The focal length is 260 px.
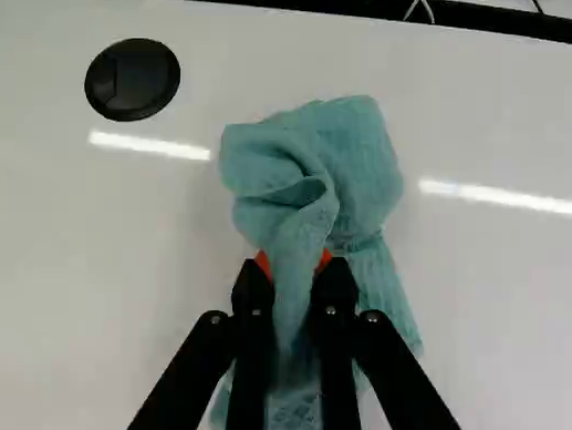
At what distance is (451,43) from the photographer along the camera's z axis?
245mm

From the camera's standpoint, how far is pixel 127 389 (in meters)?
0.190

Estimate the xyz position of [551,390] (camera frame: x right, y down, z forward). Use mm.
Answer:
(200, 132, 192)

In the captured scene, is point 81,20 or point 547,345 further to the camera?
point 81,20

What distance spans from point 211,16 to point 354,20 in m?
0.141

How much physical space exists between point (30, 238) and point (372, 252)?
265 mm

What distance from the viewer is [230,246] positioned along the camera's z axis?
21.4cm

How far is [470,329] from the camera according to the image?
200 mm

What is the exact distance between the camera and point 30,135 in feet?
0.760

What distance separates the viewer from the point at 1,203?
21.7cm

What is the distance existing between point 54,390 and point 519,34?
517mm

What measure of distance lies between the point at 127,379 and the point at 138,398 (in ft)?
0.049

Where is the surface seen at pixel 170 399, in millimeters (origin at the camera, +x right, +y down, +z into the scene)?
(-40, 64, 94)

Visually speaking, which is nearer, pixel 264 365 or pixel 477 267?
pixel 264 365

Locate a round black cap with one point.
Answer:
[133,80]

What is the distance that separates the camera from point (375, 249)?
0.182 meters

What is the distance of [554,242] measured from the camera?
212mm

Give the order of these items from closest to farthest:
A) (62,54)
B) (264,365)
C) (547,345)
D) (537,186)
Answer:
(264,365)
(547,345)
(537,186)
(62,54)
